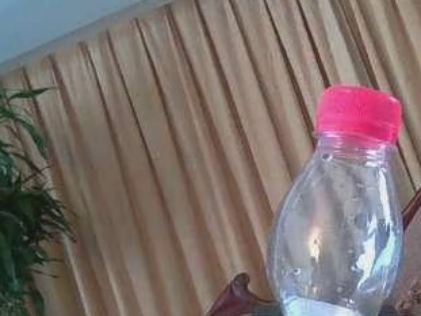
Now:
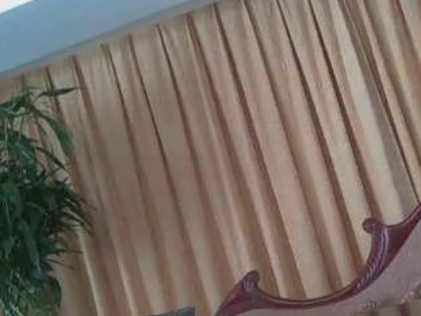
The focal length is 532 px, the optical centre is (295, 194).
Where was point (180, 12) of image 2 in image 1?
[159, 4]
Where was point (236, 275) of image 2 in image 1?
[228, 277]
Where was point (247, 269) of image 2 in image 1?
[238, 270]
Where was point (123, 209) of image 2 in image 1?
[109, 213]
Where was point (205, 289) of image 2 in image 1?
[196, 293]
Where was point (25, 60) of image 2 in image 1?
out of view
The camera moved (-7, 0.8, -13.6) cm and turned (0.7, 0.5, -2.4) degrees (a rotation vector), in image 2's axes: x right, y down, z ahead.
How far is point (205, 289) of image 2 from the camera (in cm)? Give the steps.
In image 1: (196, 293)
Lens distortion: small
With the camera's turn undone = (196, 293) rotated by (-0.7, -0.5, 2.4) degrees = (187, 296)
Shift in x = 187 − 205 = -18 px
Pixels from centre = 187 − 295 = -108 px
Depth = (focal length × move right − pixels from centre × move ahead) ÷ shift = (532 × (-7) − (-108) × (-13.6)) ÷ (-18) = (-3724 − 1468.8) ÷ (-18) = -5192.8 ÷ (-18) = 288.5 cm
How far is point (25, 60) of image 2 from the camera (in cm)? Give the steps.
In image 1: out of view, so can't triangulate
Depth ≈ 280.5 cm
